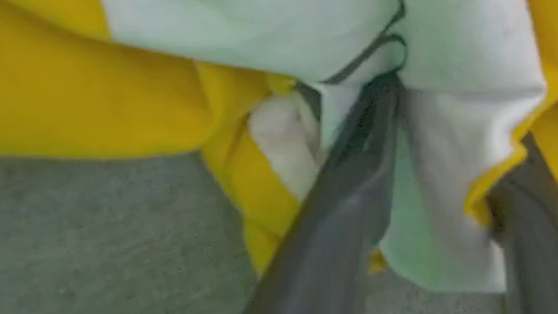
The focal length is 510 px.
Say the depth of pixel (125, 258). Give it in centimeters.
I'd estimate 9.3 cm.
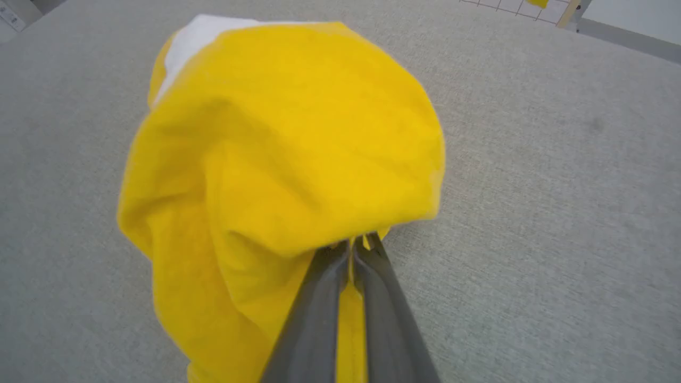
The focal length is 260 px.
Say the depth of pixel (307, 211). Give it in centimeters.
I'd estimate 7.9 cm.
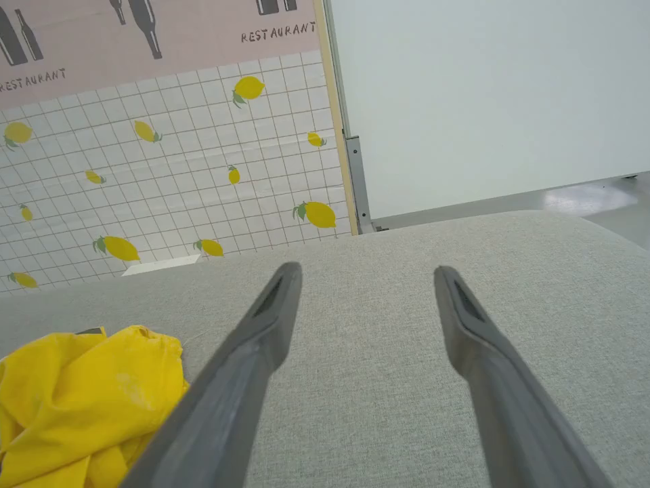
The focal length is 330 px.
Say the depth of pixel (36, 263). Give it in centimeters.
I'd estimate 103.0 cm.
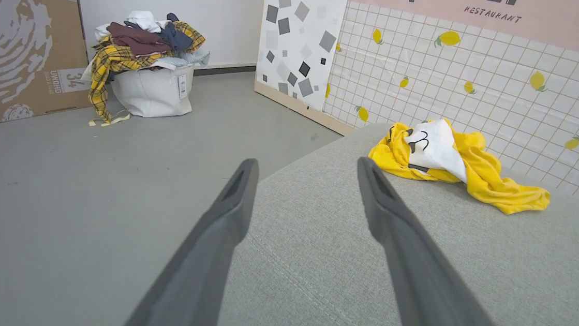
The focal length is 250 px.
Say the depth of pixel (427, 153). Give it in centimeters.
I'd estimate 37.2 cm.
